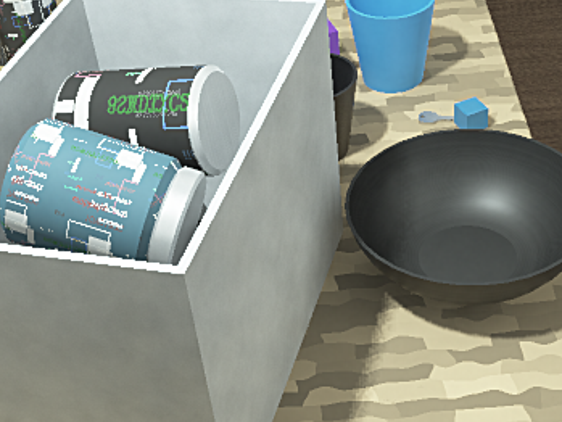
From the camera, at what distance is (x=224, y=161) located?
722 millimetres

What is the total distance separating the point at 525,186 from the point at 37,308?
17.75 inches

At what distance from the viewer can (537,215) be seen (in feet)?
2.88

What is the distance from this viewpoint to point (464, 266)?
0.86 m

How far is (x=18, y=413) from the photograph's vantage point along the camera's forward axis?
68.7 cm

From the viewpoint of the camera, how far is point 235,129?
73.8cm

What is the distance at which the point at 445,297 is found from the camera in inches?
30.63

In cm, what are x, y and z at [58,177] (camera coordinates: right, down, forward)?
(-12.7, -1.9, 61.2)

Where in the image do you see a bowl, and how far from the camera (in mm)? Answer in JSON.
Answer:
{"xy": [471, 215], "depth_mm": 903}

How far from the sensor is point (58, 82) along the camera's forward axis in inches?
31.84

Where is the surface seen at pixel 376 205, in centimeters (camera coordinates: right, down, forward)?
(7.9, -0.5, 88.2)

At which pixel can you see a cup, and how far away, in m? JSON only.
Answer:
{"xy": [392, 39], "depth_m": 1.023}

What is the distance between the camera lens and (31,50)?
76.6 centimetres
